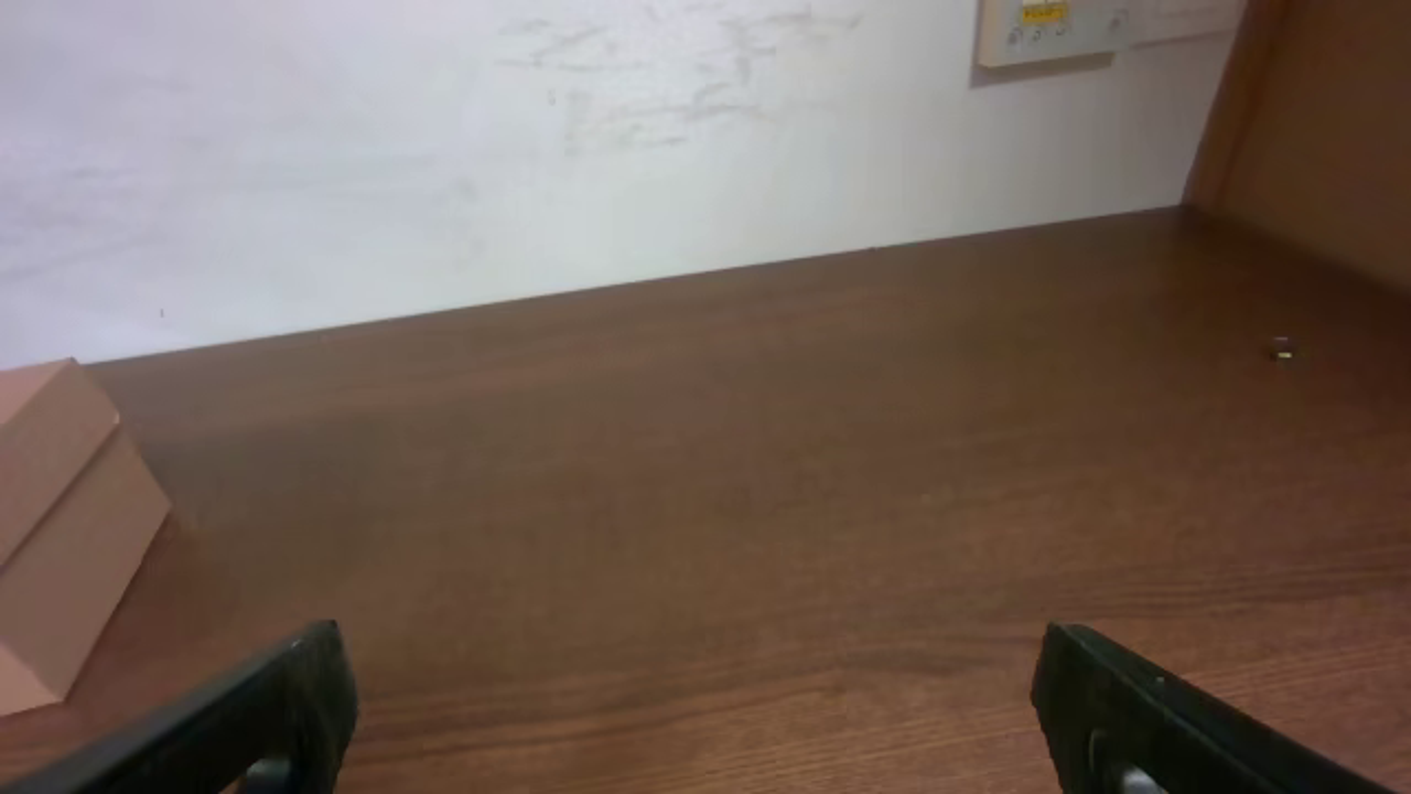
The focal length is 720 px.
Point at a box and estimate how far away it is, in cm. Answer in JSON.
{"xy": [84, 506], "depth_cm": 34.4}
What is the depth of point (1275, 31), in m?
0.572
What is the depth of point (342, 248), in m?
0.573
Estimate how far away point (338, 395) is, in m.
0.503
